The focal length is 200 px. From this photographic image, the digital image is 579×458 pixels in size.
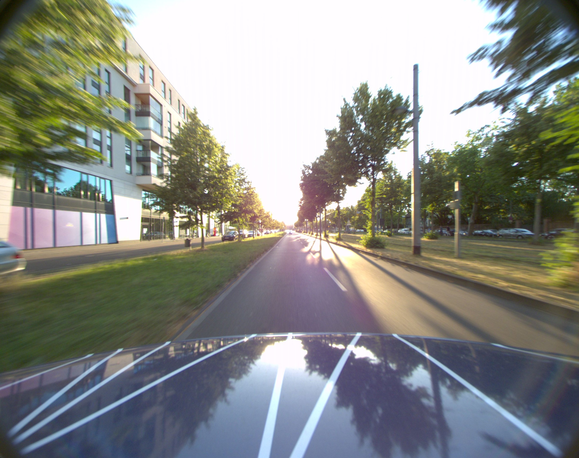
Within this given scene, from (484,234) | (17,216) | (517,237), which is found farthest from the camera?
(484,234)

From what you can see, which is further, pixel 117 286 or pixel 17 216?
pixel 17 216

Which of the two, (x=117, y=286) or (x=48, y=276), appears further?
(x=48, y=276)

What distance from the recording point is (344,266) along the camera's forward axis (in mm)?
8725

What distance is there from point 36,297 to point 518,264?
1500 cm

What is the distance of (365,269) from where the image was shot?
7947 millimetres

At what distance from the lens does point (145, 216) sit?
2701 centimetres

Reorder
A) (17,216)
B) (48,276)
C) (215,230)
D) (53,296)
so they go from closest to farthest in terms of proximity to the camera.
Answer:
(53,296), (48,276), (17,216), (215,230)

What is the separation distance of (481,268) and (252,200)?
2128 centimetres

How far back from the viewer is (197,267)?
27.9 feet

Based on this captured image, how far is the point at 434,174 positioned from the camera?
2163cm

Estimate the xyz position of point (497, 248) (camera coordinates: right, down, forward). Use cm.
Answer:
(1392, 117, 1369)

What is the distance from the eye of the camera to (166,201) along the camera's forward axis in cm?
1251

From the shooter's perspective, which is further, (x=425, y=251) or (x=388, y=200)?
(x=388, y=200)

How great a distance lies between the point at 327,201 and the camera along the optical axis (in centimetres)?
2117

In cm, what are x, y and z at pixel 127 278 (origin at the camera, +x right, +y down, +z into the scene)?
(-508, 148, 633)

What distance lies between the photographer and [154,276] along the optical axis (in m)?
6.65

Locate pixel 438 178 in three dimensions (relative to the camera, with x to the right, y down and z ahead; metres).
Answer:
(15.03, -5.41, 20.72)

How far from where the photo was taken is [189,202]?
39.6ft

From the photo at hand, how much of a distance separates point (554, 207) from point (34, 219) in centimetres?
7466

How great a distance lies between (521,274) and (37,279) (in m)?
15.7

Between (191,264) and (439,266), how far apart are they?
10.1 m

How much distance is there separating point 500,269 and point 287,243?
62.6ft
